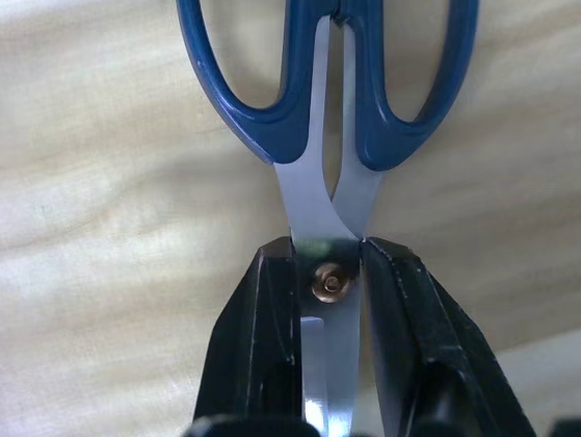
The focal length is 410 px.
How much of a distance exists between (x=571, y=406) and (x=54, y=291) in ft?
0.51

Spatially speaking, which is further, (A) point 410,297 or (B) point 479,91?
(B) point 479,91

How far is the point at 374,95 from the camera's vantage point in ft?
0.33

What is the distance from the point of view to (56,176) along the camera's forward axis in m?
0.12

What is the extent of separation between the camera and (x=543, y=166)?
0.380ft

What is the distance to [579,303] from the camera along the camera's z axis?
11.5 cm

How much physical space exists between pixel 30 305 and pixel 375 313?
10.3cm

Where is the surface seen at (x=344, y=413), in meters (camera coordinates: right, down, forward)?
(0.014, 0.051, 0.106)

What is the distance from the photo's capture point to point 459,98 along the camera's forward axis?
0.12 meters

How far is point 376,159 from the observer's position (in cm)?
10.0

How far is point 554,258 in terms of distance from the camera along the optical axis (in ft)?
0.38

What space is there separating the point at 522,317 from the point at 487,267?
0.02 meters

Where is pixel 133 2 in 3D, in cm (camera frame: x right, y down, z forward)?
(-4.7, -6.5, 12.2)

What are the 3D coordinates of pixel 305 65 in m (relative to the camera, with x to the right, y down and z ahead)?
(0.003, -0.037, 0.098)

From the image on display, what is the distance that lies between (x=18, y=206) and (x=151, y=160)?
4.4 centimetres

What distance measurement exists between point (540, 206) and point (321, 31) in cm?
7.9

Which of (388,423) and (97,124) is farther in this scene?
(97,124)

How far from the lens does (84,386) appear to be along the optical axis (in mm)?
122

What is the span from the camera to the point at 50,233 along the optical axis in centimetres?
12.3

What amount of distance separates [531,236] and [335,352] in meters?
0.07
